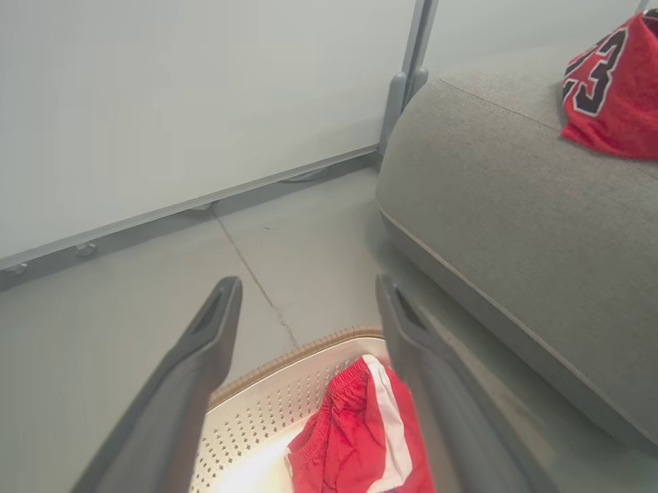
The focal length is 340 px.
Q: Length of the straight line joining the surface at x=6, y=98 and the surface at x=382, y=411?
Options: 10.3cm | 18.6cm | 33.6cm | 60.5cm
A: 60.5cm
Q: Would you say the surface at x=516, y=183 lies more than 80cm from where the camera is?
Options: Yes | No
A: No
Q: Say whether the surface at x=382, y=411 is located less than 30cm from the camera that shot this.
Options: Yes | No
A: No
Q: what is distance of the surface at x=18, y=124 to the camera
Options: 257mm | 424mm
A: 424mm
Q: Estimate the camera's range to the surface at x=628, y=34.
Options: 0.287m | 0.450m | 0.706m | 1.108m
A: 0.287m
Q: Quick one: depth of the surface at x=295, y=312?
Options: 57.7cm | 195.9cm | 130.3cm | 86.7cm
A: 57.7cm
